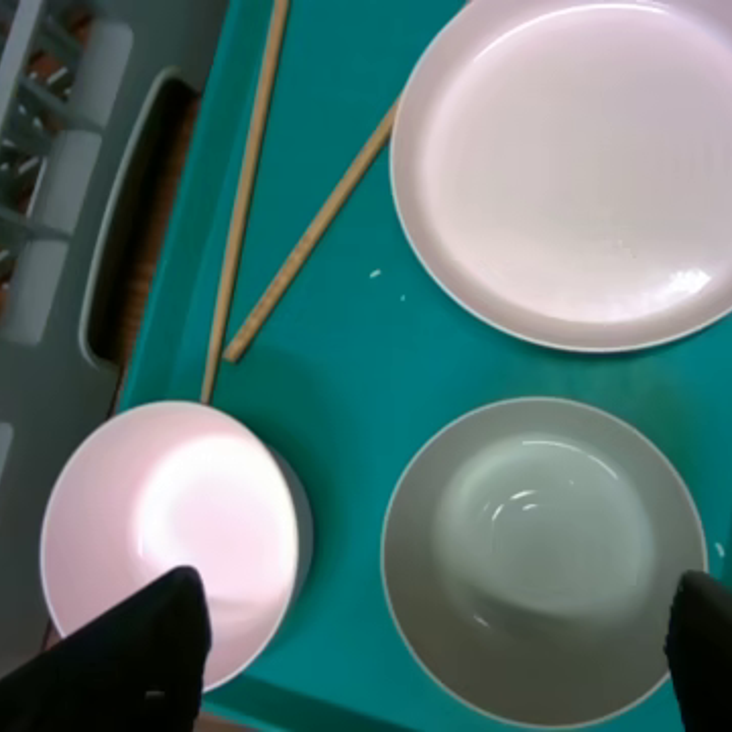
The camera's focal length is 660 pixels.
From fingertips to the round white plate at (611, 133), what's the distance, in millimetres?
approx. 264mm
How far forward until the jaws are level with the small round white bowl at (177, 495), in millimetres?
approx. 184mm
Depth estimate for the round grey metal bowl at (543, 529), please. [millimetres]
approx. 286mm
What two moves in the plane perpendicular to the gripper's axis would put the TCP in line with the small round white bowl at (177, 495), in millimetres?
123mm to the left / 115mm down
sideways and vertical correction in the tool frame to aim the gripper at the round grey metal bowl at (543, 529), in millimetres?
46mm to the right / 113mm down
